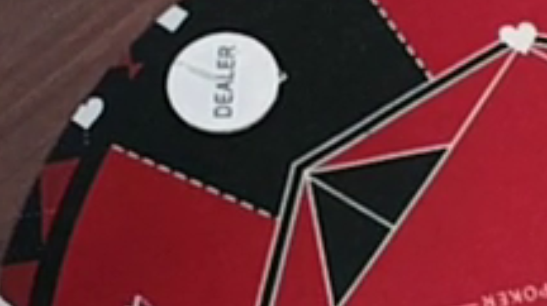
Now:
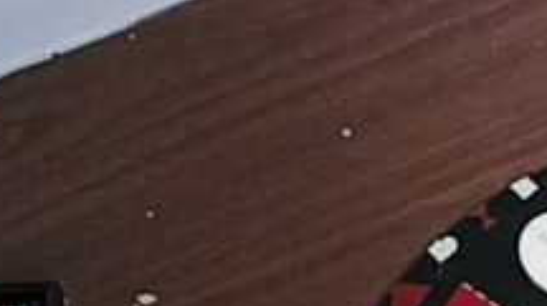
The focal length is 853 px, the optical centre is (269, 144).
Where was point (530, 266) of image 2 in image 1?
[182, 107]
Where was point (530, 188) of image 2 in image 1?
[179, 16]
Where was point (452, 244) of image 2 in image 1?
[97, 104]
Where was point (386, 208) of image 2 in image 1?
[28, 85]
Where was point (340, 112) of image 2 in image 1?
out of view
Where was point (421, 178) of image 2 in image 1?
[62, 40]
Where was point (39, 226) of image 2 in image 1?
out of view
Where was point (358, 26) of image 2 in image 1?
out of view
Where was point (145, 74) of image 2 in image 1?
out of view
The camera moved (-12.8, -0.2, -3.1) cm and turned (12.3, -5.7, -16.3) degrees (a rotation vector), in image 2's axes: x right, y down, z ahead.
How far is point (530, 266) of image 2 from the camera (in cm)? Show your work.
Match in image 1: (182, 107)
Lens distortion: too large to triangulate
Depth by eye ≈ 38.2 cm
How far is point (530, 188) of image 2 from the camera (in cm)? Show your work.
Match in image 1: (179, 16)
Lens distortion: too large to triangulate
Depth by eye ≈ 41.6 cm
